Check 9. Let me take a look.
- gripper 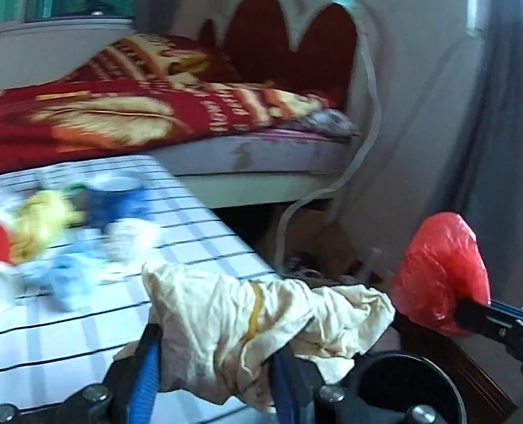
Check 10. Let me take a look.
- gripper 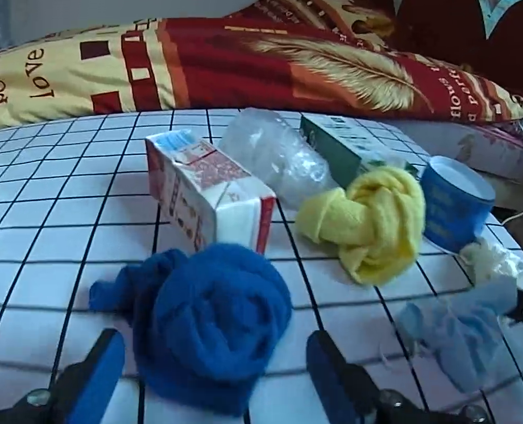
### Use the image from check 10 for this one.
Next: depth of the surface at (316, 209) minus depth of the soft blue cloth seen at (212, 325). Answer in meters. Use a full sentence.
From the camera, the surface at (316, 209) is more distant than the soft blue cloth seen at (212, 325) by 0.087 metres.

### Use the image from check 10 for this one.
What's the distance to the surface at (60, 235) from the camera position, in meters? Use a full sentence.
The z-distance from the camera to the surface at (60, 235) is 0.188 metres.

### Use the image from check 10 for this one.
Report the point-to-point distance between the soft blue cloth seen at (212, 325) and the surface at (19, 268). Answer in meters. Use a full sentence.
The estimated distance from the surface at (19, 268) to the soft blue cloth seen at (212, 325) is 0.148 metres.

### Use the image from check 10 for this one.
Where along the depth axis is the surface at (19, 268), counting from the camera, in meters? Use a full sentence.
The range from the camera to the surface at (19, 268) is 0.157 metres.

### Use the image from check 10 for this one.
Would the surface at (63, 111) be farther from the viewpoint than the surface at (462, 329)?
Yes.

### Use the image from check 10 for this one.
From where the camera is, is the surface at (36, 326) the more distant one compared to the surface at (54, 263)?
No.

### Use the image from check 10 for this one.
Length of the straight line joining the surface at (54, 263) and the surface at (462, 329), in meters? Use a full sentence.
A straight line from the surface at (54, 263) to the surface at (462, 329) would be 0.241 metres long.

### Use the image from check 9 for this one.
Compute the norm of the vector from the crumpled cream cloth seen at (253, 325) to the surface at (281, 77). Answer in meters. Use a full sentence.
From the crumpled cream cloth seen at (253, 325) to the surface at (281, 77) it is 1.306 metres.

